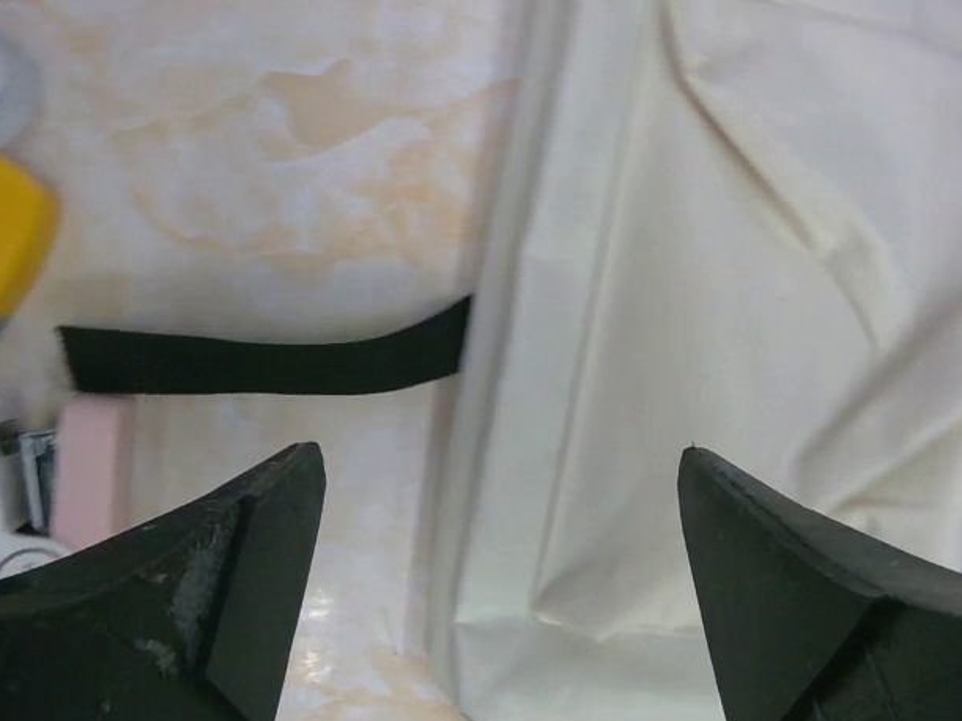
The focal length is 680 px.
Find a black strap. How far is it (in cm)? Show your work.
Position in the image: (120, 361)
Edge pixels: (69, 370), (463, 342)
Span in the image = sqrt((463 - 69)**2 + (370 - 342)**2) = 395 px
Real span ~ 12.8 cm
Depth = focal length * real span / span in the image = 680 * 12.8 / 395 = 22.0 cm
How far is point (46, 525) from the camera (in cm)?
19.8
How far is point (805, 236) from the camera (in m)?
0.236
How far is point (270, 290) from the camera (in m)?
0.232
